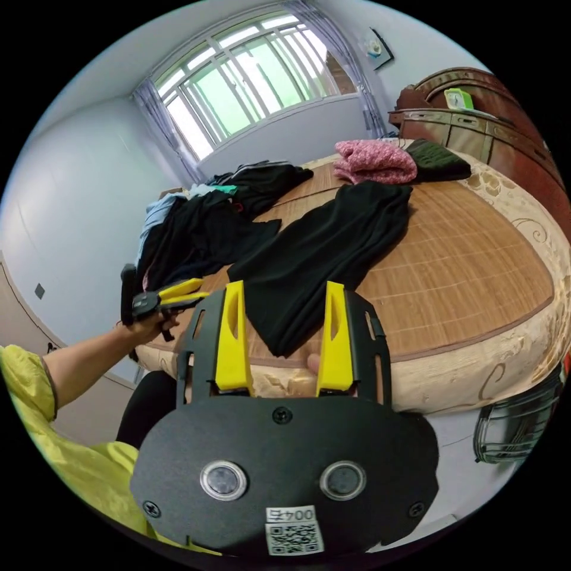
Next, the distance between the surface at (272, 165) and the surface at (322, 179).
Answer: 0.292 m
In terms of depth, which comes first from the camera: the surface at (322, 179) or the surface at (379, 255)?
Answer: the surface at (379, 255)
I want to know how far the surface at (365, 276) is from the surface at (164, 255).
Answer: 0.742 m
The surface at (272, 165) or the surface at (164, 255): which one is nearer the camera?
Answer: the surface at (164, 255)
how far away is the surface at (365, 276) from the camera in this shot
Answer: 0.308 m
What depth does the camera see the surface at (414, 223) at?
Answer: 0.340 m
